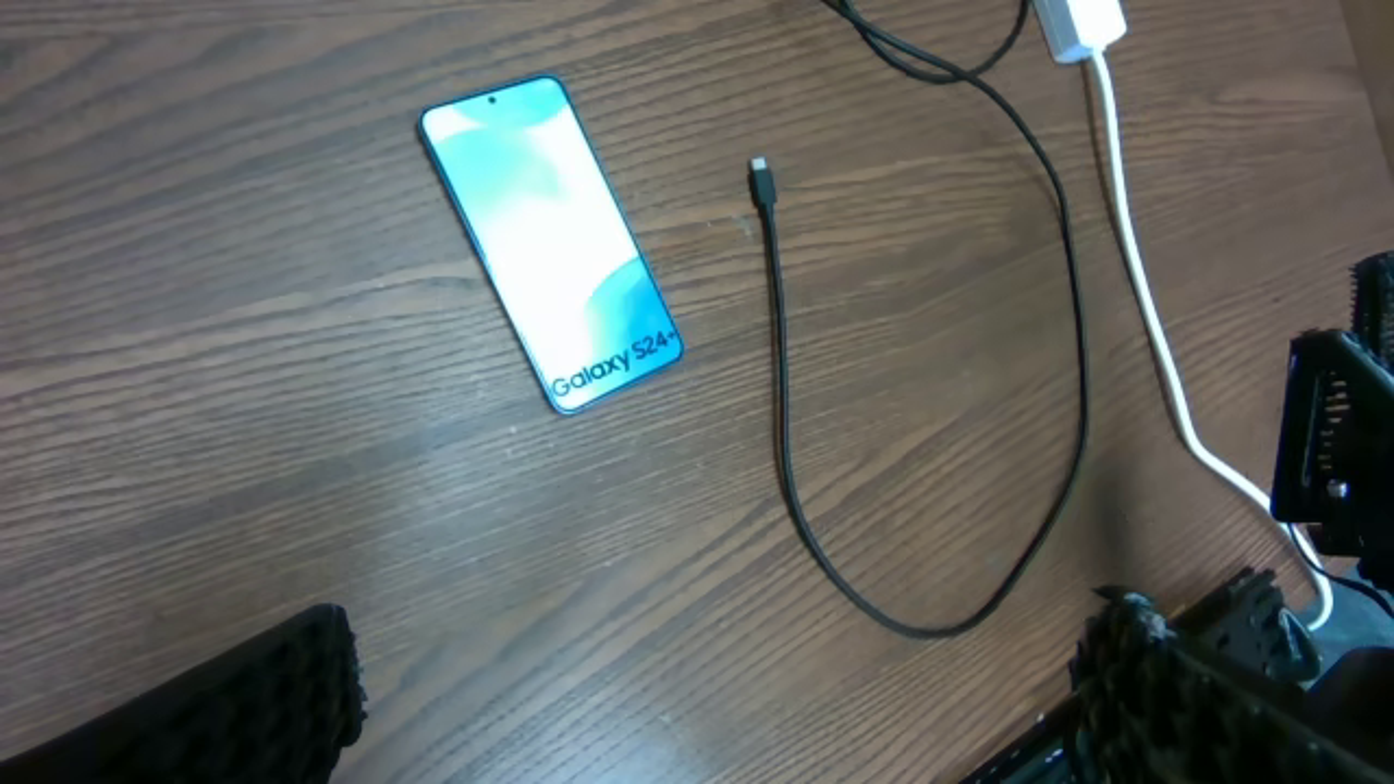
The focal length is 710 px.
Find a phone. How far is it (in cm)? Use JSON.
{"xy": [563, 260], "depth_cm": 34.6}
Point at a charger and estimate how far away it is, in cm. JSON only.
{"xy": [1085, 33], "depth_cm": 49.8}
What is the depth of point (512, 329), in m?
0.340
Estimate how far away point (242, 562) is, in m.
0.286
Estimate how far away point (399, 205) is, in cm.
32.5
